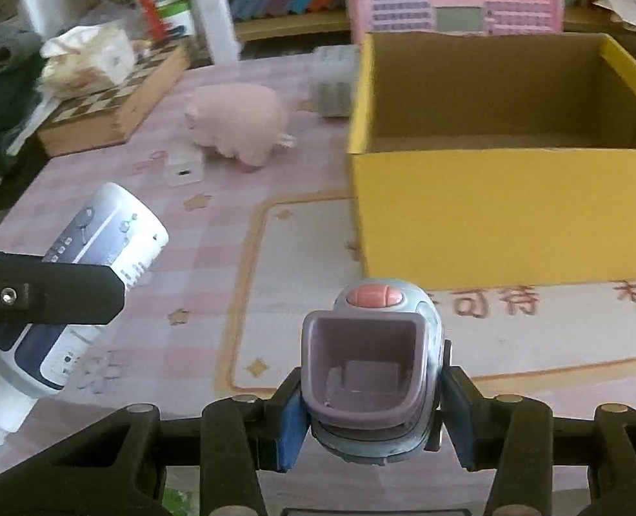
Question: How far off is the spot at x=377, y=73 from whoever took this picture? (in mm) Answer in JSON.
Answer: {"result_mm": 436}

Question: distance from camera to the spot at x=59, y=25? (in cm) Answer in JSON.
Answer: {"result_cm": 84.0}

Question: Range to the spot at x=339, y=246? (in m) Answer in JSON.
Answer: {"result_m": 0.387}

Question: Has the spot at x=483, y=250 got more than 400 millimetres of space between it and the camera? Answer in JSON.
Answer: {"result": false}

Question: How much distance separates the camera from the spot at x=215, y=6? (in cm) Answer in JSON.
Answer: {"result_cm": 67.3}

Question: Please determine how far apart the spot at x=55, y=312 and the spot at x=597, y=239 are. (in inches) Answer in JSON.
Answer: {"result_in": 12.1}

